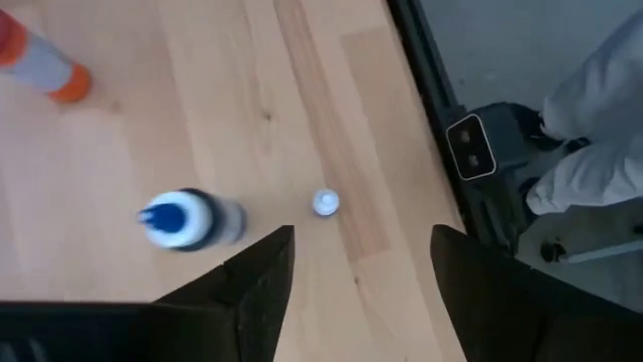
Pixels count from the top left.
Operator: Distance from the jaw tips to the tiny whitish bottle at (324,202) along the approach axis?
Robot: 10.2 centimeters
Operator: fingers to the blue-capped bottle at (188,220) how far
Robot: 8.4 centimeters
Operator: Which way must you shift to be aligned with the tiny whitish bottle at (324,202): left or right?
Robot: left
